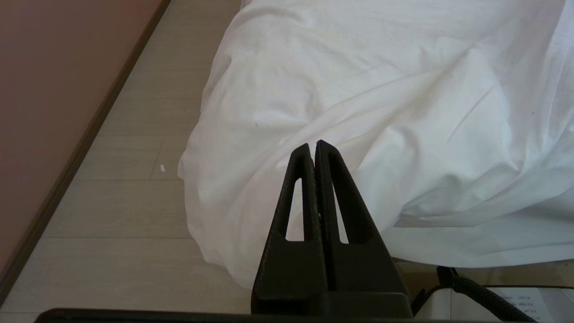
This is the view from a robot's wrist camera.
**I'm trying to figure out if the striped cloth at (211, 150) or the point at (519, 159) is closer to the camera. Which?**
I don't see the striped cloth anywhere in the frame.

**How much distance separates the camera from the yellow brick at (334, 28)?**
I can't find the yellow brick in this picture.

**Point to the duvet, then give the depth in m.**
(277, 112), 0.306 metres

